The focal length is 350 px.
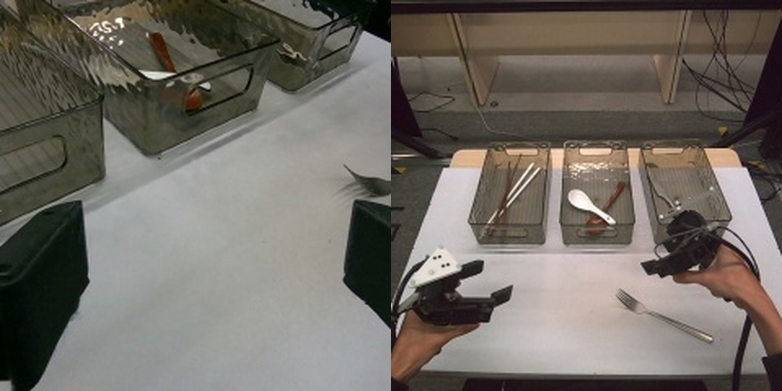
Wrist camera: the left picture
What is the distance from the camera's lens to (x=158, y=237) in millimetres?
260

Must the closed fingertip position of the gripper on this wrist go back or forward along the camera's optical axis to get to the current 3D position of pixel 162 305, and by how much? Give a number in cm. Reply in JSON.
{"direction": "forward", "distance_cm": 11.2}

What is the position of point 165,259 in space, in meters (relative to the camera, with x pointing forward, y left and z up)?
(0.248, 0.021, -0.045)

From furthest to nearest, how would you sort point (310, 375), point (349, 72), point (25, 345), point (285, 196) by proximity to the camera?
point (349, 72)
point (285, 196)
point (310, 375)
point (25, 345)

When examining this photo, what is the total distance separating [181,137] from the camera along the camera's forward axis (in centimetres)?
32.1

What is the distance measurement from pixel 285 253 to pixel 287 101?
0.208 meters

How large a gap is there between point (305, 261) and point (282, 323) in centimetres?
5.4

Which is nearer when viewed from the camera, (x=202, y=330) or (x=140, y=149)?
(x=202, y=330)

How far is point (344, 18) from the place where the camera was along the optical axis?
392 millimetres

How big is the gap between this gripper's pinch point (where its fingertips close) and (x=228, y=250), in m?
0.152

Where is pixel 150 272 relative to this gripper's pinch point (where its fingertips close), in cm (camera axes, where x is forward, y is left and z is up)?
(12.7, 3.8, -4.5)

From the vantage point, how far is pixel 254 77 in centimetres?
34.0

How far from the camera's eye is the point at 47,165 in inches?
11.38

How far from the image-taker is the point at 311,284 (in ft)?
0.821

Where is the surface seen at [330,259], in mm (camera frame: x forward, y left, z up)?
(266, -101, -48)

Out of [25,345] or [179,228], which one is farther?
[179,228]

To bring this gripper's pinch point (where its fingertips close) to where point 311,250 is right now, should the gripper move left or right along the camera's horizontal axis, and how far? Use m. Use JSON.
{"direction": "right", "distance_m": 0.081}

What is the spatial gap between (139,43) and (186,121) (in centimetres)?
19.9

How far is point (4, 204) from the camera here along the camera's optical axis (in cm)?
23.4

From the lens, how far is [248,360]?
21.0 centimetres

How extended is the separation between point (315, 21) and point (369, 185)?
271 mm

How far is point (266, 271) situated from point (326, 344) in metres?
0.059

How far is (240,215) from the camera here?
28.4 centimetres

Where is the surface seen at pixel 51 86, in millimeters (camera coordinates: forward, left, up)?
(302, 124, 93)

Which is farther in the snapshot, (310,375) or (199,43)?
(199,43)

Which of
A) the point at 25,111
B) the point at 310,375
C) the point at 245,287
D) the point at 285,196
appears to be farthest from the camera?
the point at 25,111

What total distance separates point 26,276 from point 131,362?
0.159m
